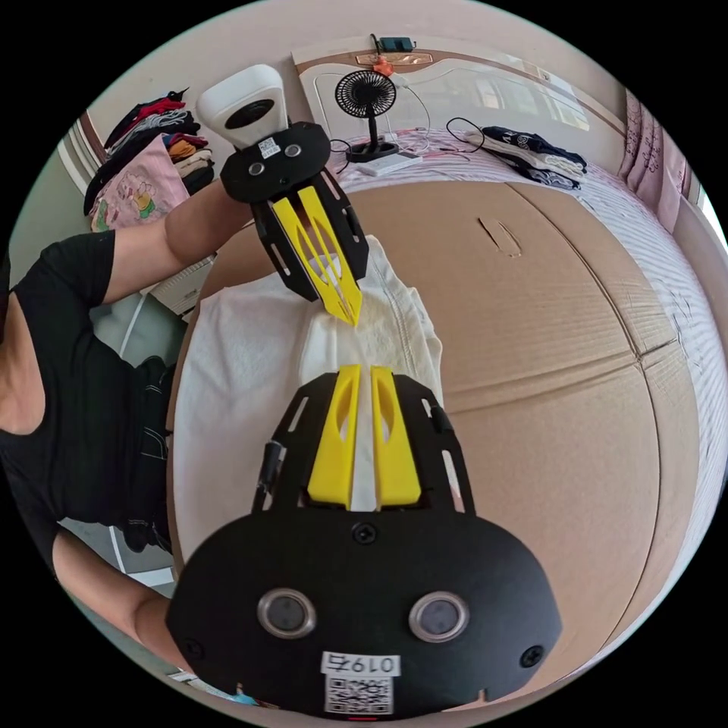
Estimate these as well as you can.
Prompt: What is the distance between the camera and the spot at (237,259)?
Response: Around 48.6 cm.

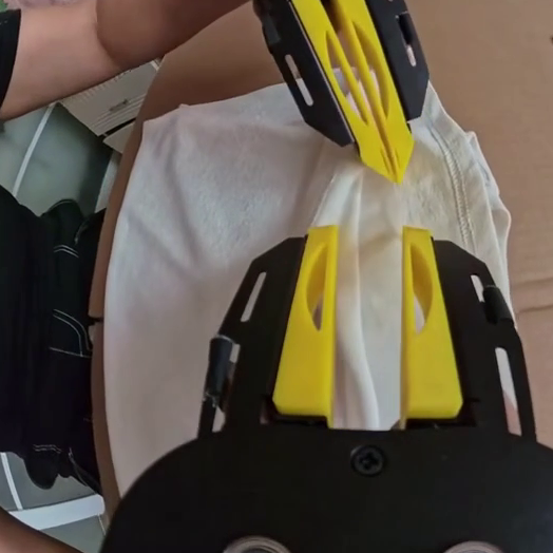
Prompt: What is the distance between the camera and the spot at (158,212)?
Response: Around 39.5 cm.

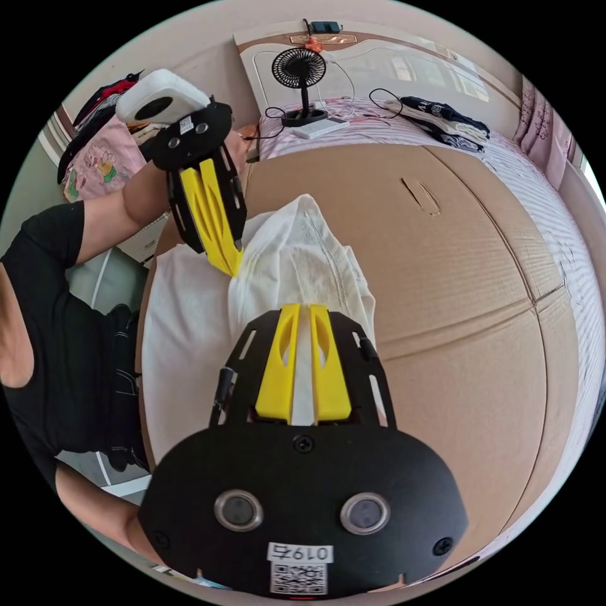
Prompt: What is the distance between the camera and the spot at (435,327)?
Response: Around 24.5 cm.

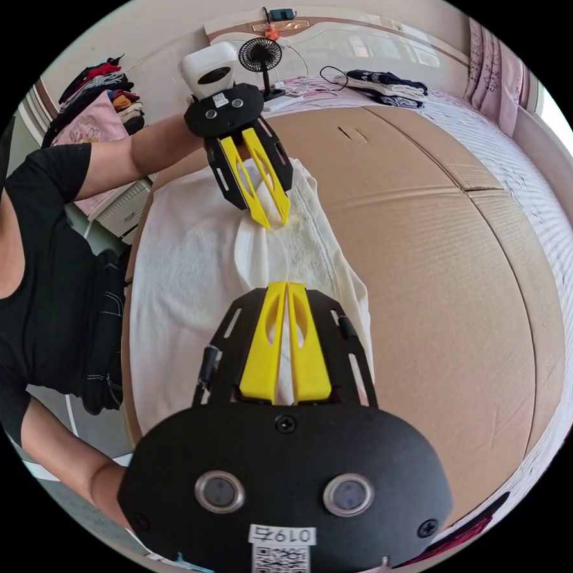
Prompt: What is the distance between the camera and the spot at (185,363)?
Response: Around 28.0 cm.

